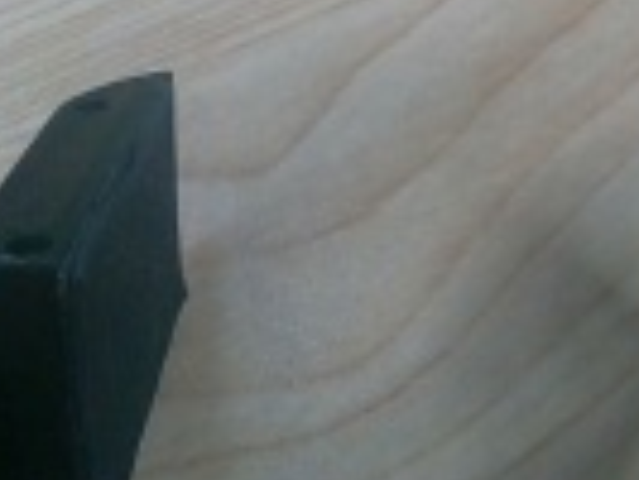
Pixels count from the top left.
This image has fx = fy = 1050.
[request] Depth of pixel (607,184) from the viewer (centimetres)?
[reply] 11.9 centimetres
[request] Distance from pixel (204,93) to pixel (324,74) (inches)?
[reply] 0.6 inches
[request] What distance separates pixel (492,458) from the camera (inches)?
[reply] 4.2 inches
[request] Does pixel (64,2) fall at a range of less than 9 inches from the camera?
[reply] yes
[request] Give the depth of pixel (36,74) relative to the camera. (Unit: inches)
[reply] 4.8 inches
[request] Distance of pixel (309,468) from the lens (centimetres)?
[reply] 10.5 centimetres
